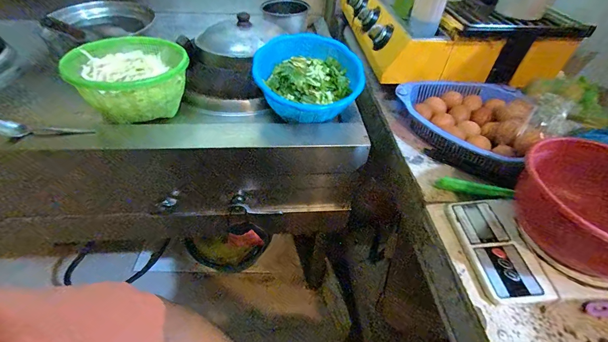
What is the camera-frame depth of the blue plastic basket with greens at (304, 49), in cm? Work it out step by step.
Opposite edges: (252, 76), (365, 76)
Actual span across the line of sight ≈ 24.8 cm
Apparent span = 365 − 252 = 113 px
Focal length ≈ 290 px
Depth = focal length × actual span ÷ apparent span = 290 × 24.8 ÷ 113 = 63.6 cm
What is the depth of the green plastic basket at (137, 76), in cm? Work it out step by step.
Opposite edges: (57, 64), (189, 64)
Actual span across the line of sight ≈ 28.6 cm
Apparent span = 189 − 57 = 132 px
Depth = focal length × actual span ÷ apparent span = 290 × 28.6 ÷ 132 = 62.8 cm
